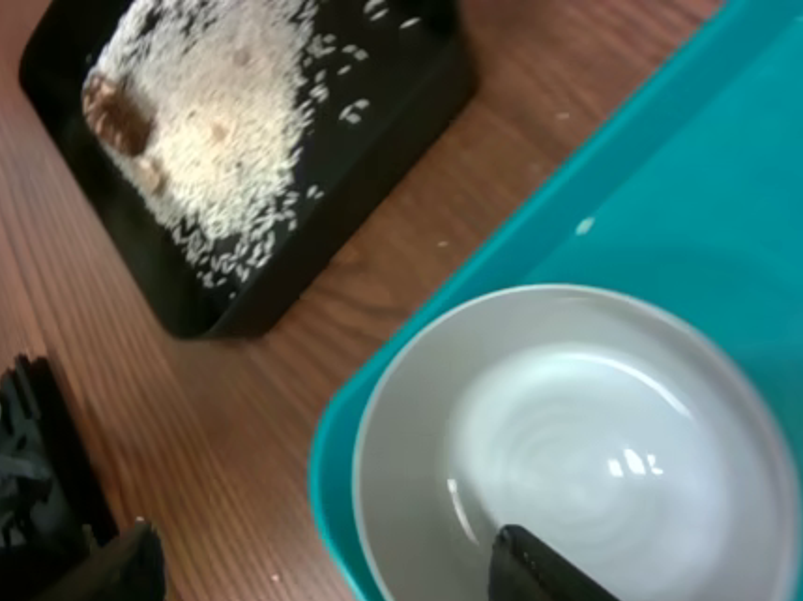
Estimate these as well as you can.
To point straight at the teal tray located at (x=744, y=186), the robot's hand shifts in its camera picture up.
The lateral correction needed for the teal tray is to the right.
The distance between the lens and the teal tray is 19.6 cm.
